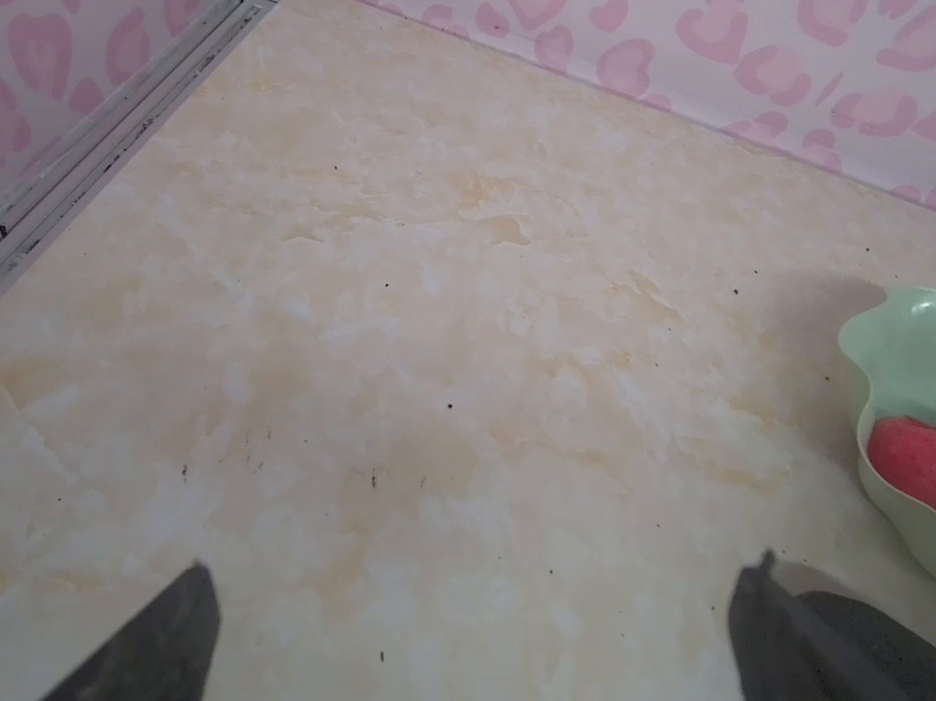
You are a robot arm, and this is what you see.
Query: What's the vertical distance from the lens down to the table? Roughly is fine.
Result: 300 mm
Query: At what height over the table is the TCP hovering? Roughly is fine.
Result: 196 mm
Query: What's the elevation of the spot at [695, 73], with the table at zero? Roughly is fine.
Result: 27 mm
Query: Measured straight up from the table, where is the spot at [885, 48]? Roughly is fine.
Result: 104 mm
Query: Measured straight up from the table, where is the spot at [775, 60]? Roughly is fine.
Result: 63 mm
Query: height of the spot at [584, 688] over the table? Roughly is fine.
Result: 0 mm
